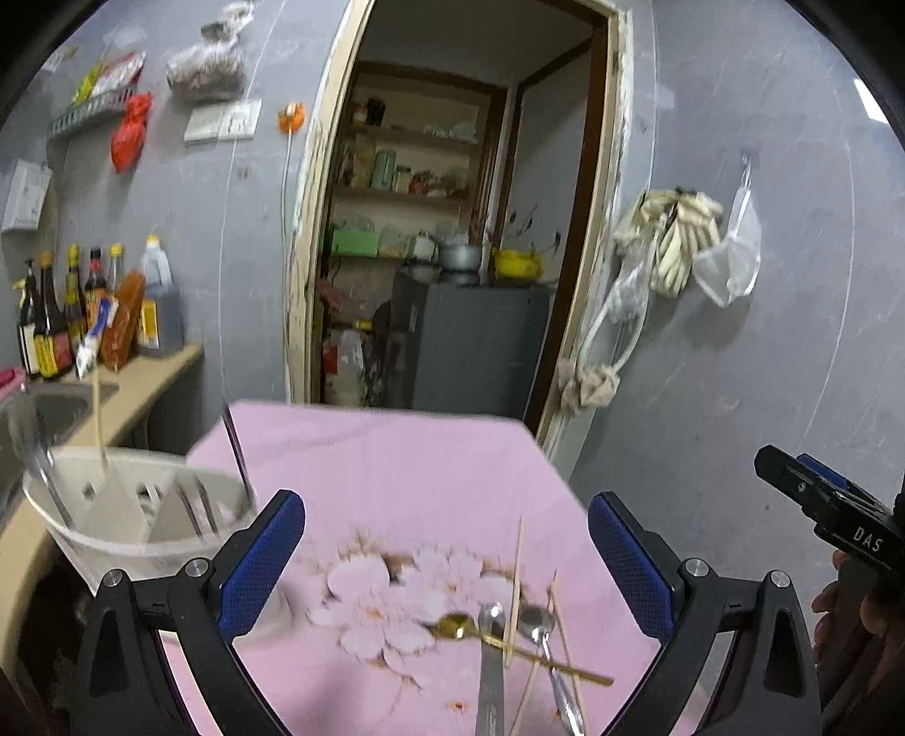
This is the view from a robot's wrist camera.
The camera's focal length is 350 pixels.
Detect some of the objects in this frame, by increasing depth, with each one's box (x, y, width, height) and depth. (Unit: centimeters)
gold spoon: [432, 612, 182, 75]; 22.9 cm
clear plastic jug: [137, 235, 47, 122]; 51.7 cm
gray refrigerator: [385, 266, 167, 154]; 121.1 cm
yellow pot: [494, 249, 48, 31]; 129.0 cm
silver cooking pot: [437, 245, 45, 27]; 138.7 cm

